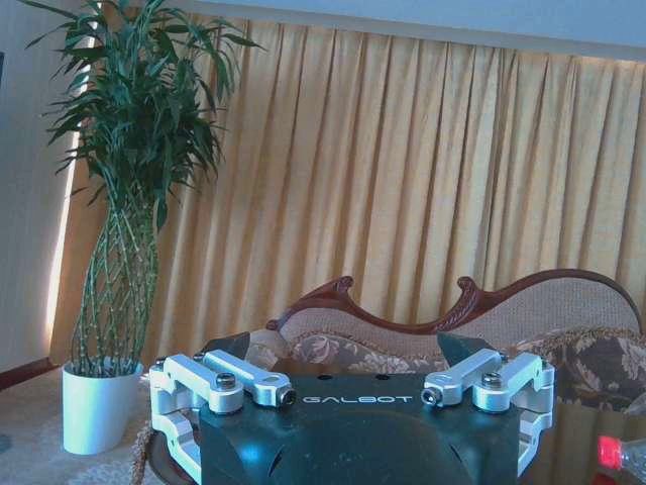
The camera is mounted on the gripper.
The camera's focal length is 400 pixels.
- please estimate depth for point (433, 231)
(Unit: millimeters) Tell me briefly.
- Point (433, 231) appears at a camera distance of 2320 mm.
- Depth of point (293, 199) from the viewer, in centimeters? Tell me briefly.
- Measured from the camera, point (293, 199) is 239.6 cm away.
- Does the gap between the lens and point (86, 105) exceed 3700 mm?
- no
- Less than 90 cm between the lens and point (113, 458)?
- no
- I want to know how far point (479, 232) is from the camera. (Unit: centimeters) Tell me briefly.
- Measured from the camera, point (479, 232) is 228.6 cm away.
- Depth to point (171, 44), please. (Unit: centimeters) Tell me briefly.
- Measured from the camera, point (171, 44) is 183.1 cm away.
